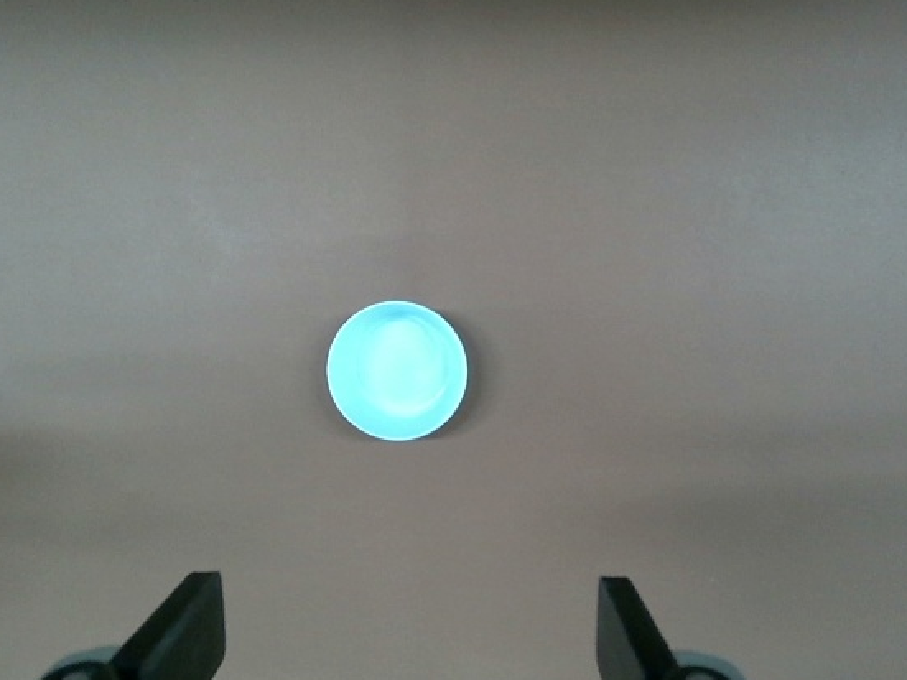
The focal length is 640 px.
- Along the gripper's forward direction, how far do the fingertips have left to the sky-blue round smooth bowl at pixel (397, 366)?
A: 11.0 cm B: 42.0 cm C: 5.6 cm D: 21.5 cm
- B: 42.0 cm
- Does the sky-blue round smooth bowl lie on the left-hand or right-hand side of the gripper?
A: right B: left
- B: left
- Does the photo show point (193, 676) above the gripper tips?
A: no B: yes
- A: no
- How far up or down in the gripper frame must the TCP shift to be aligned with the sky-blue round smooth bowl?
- Up 0.5 cm
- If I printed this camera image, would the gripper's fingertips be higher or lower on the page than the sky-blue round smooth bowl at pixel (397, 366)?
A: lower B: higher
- A: lower
